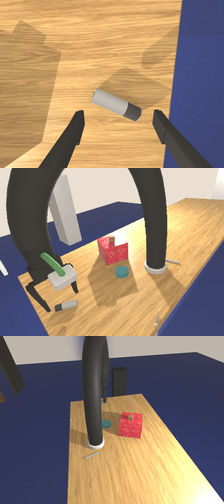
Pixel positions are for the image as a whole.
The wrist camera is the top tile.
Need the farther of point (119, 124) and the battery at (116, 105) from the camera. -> Point (119, 124)
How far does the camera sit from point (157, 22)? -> 158 millimetres
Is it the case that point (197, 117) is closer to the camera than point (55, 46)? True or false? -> False
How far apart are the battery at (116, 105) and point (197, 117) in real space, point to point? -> 1390 millimetres
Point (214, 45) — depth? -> 1041 millimetres
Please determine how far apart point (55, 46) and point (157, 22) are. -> 132 millimetres
